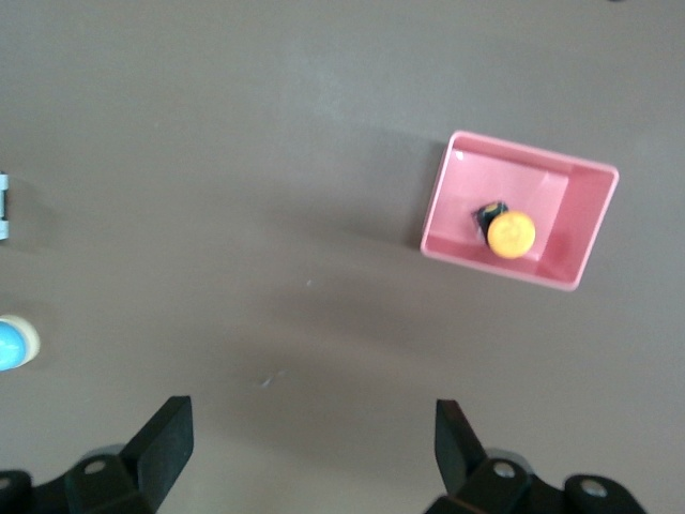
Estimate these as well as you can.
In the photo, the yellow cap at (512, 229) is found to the right of the gripper.
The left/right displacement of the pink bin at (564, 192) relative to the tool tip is 23 centimetres to the right.
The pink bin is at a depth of 41 centimetres.
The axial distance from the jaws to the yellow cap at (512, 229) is 19 centimetres.
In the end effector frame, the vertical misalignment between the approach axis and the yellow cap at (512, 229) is 6 centimetres up.
